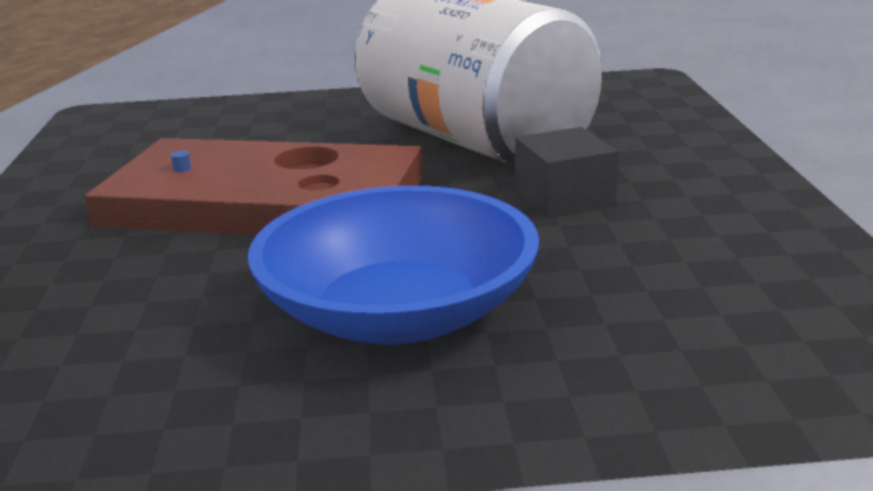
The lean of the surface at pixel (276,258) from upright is 31°.
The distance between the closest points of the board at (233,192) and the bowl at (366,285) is 0.4 in.
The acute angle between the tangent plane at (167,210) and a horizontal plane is 90°.
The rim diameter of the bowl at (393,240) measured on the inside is 3.5 in.
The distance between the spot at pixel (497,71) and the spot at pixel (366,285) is 4.9 in.
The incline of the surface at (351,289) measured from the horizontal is 0°.
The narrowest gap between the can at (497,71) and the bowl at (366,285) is 2.6 in.
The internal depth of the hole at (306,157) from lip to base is 0.4 in.
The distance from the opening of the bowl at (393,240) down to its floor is 0.8 in.
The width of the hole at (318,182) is 0.7 in.
